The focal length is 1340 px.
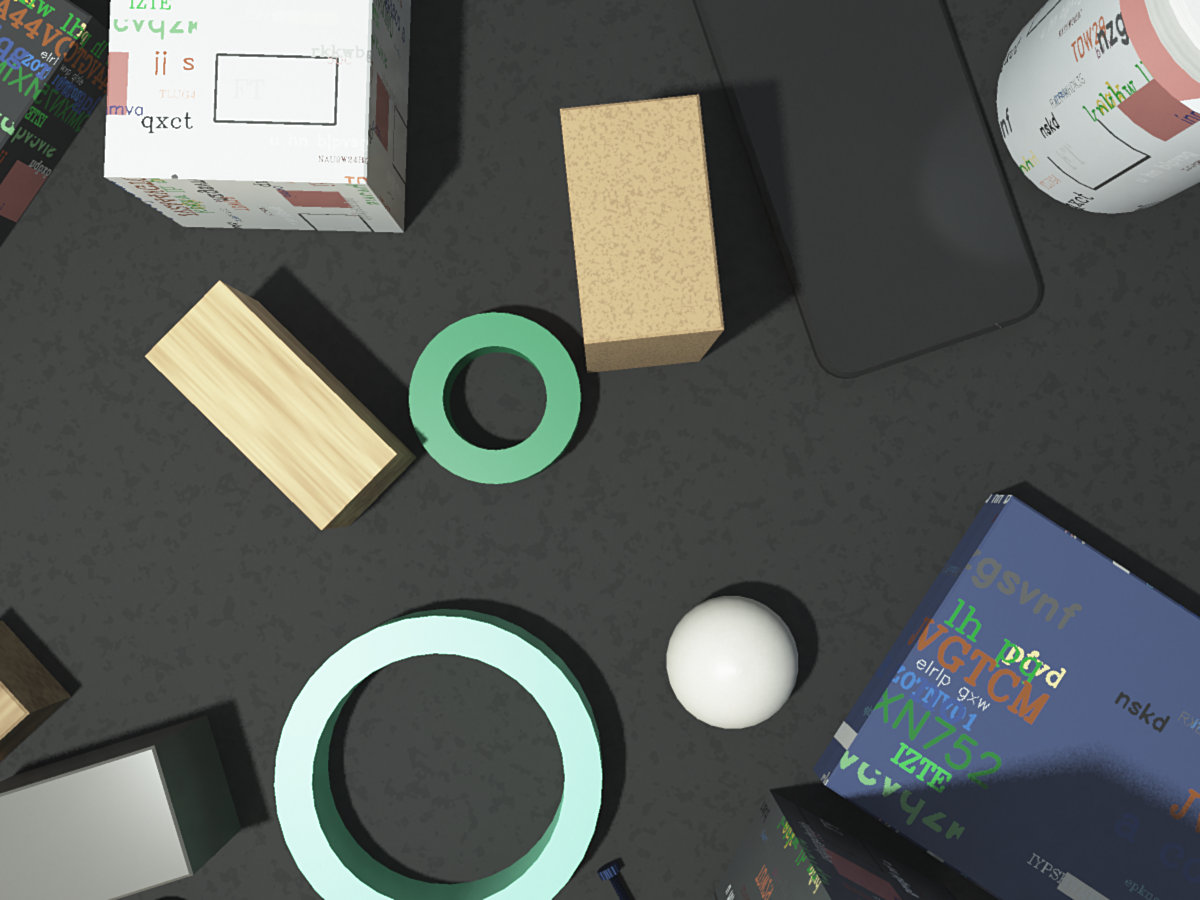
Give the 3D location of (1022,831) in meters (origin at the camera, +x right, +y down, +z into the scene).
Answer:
(0.127, 0.114, 0.401)

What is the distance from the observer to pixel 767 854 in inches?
15.19

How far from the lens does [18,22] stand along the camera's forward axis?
39.6 centimetres

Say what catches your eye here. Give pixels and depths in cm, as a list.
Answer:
- box (642, 232): 34.2 cm

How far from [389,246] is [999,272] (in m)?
0.194

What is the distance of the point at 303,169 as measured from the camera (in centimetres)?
36.0

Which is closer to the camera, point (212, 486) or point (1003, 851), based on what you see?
point (1003, 851)

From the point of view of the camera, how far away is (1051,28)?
37.5cm

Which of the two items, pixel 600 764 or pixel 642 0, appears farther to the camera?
pixel 642 0

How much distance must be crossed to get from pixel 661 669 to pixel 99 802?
0.170m

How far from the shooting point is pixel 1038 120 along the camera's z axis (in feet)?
1.295

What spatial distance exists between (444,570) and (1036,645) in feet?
0.602

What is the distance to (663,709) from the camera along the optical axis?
426 millimetres

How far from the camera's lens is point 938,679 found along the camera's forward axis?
0.402 m

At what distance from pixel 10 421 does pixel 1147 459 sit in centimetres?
36.4

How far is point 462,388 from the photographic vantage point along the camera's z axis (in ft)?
1.406

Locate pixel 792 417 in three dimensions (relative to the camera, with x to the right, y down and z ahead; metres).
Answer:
(0.062, -0.010, 0.428)

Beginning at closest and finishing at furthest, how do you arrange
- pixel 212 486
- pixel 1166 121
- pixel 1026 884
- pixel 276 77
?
1. pixel 1166 121
2. pixel 276 77
3. pixel 1026 884
4. pixel 212 486
